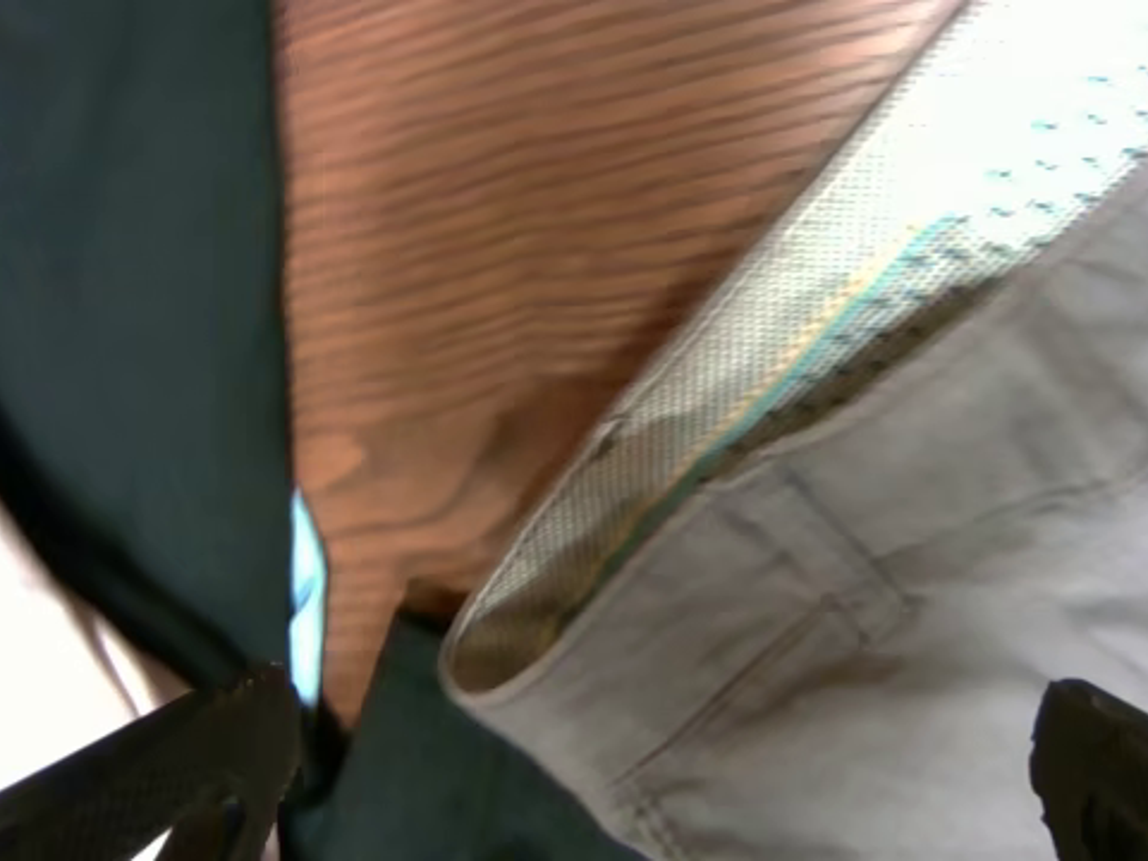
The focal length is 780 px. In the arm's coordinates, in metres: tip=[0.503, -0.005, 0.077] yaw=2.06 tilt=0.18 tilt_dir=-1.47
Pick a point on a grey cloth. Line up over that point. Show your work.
Grey cloth: at (1110, 501)
Going straight down, the gripper lands at: (729, 447)
Gap right in the image ≈ 0.079 m
Gap up in the image ≈ -0.006 m
Image right, in the arm's axes = (cos(yaw), sin(yaw)) = (cos(2.06), sin(2.06)) = (-0.470, 0.883)
Image up, in the arm's axes = (-sin(yaw), cos(yaw)) = (-0.883, -0.470)
Move = gap right * image right + gap up * image up = 0.079 * (-0.470, 0.883) + (-0.006) * (-0.883, -0.470) = (-0.032, 0.073) m
Goal = tip + move = (0.503, -0.005) + (-0.032, 0.073) = (0.471, 0.068) m
Distance to move = sqrt((-0.032)^2 + 0.073^2) = 0.080 m
Lined up before the move (within 0.02 m)? 0.080 >= 0.02, so no
